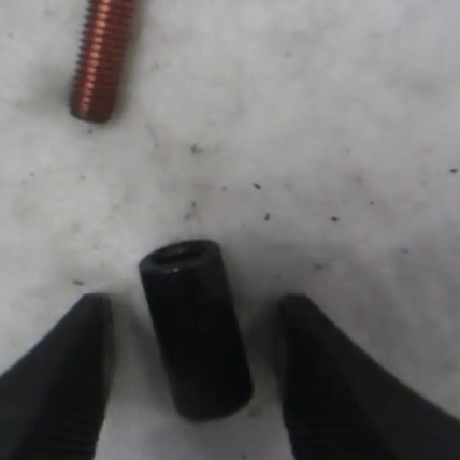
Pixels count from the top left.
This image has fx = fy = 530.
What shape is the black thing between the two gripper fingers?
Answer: A hollow cylinder
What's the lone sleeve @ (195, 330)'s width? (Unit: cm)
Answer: 1.7 cm.
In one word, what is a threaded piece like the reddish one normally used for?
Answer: Fastening
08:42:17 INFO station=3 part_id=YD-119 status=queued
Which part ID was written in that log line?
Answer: The part ID in the log line is YD-119.
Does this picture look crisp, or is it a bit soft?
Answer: A bit soft and blurry
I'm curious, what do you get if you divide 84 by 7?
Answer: Dividing 84 by 7 gives 12.
